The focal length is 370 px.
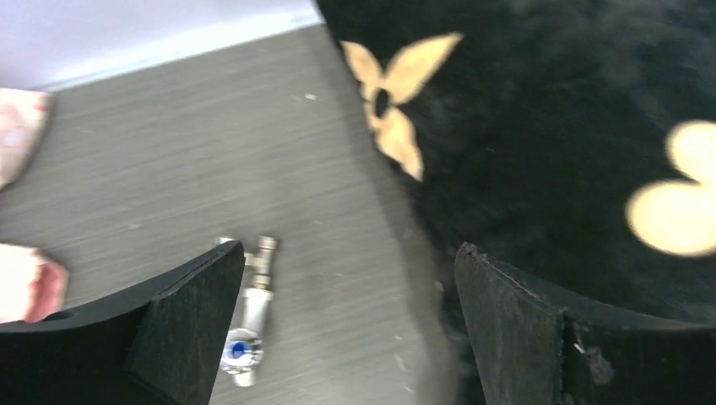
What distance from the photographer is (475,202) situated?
27.7 centimetres

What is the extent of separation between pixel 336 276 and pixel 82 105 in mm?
394

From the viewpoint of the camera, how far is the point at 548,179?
237 mm

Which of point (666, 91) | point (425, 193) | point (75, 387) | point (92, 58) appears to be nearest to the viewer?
point (75, 387)

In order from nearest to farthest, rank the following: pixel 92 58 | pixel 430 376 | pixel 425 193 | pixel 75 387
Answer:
pixel 75 387 → pixel 425 193 → pixel 430 376 → pixel 92 58

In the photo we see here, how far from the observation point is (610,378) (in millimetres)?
60

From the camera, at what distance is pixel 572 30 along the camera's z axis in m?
0.248

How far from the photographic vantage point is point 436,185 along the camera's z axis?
31.3cm

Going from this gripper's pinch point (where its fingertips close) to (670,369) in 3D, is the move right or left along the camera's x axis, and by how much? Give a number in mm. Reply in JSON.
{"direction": "right", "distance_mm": 48}

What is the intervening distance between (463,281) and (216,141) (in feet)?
1.277

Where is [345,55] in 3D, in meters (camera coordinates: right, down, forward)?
(-0.008, -0.161, 0.387)

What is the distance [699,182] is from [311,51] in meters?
0.418

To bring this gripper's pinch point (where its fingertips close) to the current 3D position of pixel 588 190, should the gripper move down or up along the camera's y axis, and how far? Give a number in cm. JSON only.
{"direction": "up", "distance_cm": 2.8}

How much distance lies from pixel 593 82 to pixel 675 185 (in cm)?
7.9

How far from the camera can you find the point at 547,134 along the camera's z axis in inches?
9.42

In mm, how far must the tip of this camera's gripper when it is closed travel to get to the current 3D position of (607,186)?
174

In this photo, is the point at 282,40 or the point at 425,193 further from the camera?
the point at 282,40

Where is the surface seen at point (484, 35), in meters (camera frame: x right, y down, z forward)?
(0.098, -0.129, 0.272)

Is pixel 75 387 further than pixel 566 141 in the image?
No

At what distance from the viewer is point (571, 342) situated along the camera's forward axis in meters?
0.070

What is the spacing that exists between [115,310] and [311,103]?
408 mm

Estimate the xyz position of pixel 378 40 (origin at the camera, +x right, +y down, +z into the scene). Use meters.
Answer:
(0.023, -0.153, 0.336)

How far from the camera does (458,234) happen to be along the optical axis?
29.9 cm

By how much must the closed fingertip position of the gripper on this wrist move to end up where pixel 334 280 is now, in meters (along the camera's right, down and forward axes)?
(-0.018, 0.063, 0.252)

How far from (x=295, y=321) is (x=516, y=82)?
306 millimetres

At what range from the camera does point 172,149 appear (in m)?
0.446

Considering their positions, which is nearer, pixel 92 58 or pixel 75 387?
pixel 75 387
